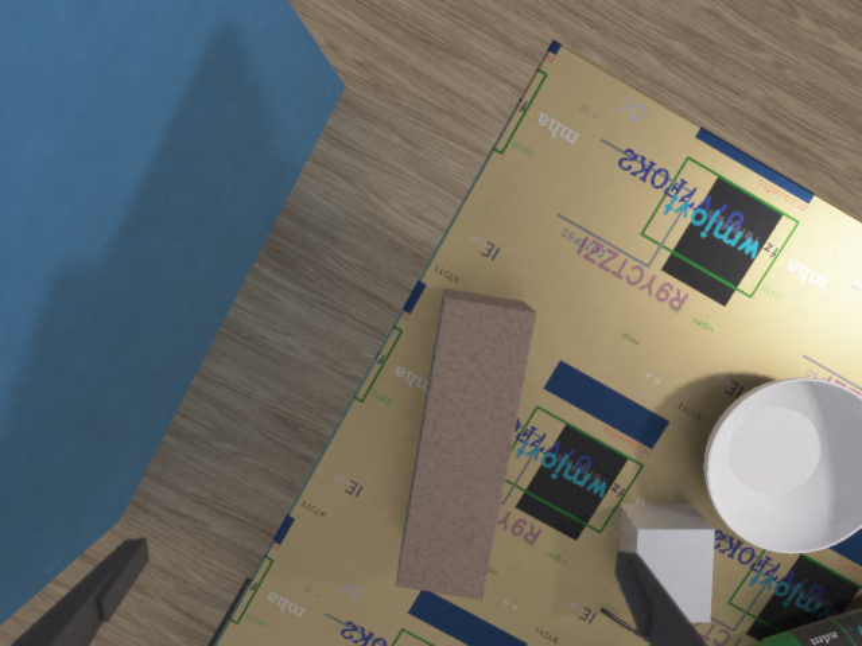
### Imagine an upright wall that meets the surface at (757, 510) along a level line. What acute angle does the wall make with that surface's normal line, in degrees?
36

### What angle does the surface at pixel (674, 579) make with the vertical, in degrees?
90

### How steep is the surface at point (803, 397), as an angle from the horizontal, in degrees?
36

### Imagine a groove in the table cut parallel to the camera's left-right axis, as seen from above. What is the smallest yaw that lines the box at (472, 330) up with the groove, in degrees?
81

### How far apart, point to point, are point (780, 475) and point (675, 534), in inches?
3.5

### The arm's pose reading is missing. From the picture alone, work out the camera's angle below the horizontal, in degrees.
82

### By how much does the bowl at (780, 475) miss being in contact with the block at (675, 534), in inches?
0.3

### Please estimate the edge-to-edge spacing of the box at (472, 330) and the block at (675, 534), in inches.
3.4

